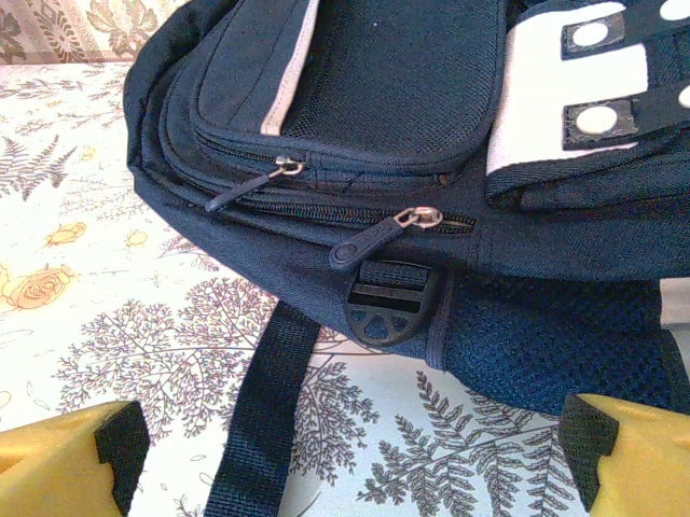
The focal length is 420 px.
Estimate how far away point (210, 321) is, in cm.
20.0
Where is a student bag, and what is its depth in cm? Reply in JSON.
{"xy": [410, 86], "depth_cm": 19.8}
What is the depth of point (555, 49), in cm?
19.7
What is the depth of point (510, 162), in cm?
16.9
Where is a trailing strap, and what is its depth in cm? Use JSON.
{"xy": [264, 409], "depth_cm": 16.4}
